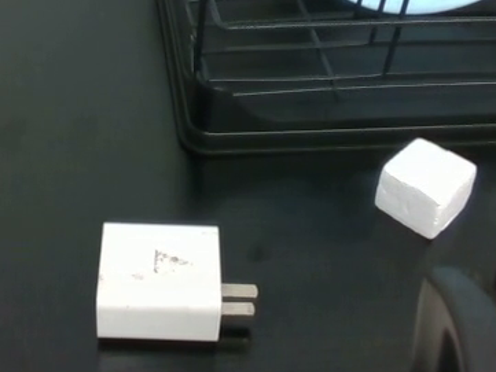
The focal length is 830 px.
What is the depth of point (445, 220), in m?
0.426
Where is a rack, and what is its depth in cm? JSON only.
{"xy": [282, 66], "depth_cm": 51.4}
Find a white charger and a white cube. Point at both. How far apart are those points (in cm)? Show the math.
White charger: at (162, 291), depth ≈ 36.0 cm
White cube: at (426, 183), depth ≈ 41.8 cm
Gap across the image ≈ 13.9 cm
Depth gap = 41.8 - 36.0 = 5.8 cm
Straight-line distance = √(gap across the image² + depth gap²) = √(13.9² + 5.8²) = 15.1 cm
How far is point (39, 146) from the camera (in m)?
0.481
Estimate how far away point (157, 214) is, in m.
0.437
